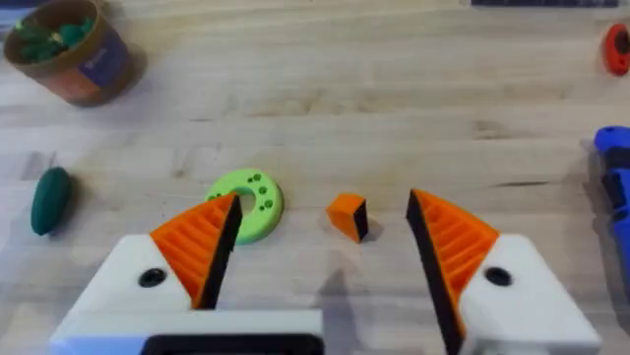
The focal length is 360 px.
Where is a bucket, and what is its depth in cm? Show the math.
Pixel: (68, 54)
Endpoints: (42, 85), (107, 20)
Size in pixels = √((107 − 42)² + (85 − 20)²) = 92 px
Physical size ≈ 12.4 cm
Depth = focal length × physical size / size in pixels = 360 × 12.4 / 92 = 48.5 cm
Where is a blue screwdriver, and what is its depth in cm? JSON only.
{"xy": [614, 177], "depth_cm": 34.9}
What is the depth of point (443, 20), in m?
0.52
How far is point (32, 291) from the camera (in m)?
0.42
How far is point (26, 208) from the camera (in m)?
0.47
